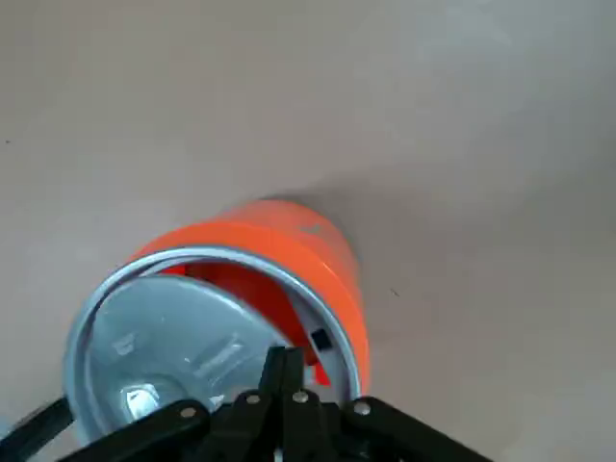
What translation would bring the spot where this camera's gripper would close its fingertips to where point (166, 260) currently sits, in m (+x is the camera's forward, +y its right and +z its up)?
(0.015, -0.057, 0.042)

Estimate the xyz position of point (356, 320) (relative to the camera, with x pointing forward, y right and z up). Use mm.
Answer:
(188, 24, -44)

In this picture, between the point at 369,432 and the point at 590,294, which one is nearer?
the point at 369,432

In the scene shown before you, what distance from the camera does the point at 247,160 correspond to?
0.378 m

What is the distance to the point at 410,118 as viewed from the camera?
359 mm

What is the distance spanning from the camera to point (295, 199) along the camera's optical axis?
37.9cm

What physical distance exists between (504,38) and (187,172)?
33.3cm

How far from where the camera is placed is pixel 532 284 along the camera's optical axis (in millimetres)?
372

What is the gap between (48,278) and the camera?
421 millimetres

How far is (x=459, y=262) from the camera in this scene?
1.231 ft

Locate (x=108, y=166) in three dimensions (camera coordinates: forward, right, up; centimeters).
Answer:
(39.3, -21.3, 7.1)

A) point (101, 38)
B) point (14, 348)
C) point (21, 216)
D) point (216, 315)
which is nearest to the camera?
point (216, 315)

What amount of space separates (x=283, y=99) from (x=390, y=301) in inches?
9.11

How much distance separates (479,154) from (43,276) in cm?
48.8

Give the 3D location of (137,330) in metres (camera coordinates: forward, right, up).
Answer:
(0.165, -0.077, -0.044)

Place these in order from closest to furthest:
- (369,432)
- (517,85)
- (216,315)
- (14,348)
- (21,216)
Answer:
(369,432) < (216,315) < (517,85) < (21,216) < (14,348)

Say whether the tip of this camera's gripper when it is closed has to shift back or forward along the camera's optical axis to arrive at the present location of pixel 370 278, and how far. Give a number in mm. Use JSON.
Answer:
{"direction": "forward", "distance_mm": 230}

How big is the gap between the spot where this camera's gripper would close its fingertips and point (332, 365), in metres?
0.035

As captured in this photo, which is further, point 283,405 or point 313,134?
point 313,134

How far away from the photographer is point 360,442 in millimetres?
99

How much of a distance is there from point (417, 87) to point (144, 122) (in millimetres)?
275

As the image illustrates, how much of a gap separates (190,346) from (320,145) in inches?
10.04

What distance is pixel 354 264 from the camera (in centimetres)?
36.3

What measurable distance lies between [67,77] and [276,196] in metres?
0.250

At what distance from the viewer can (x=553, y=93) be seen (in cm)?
34.6

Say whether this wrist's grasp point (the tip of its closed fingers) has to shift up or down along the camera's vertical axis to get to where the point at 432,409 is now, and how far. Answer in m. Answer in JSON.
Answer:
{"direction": "down", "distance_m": 0.138}

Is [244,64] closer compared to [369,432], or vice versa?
[369,432]
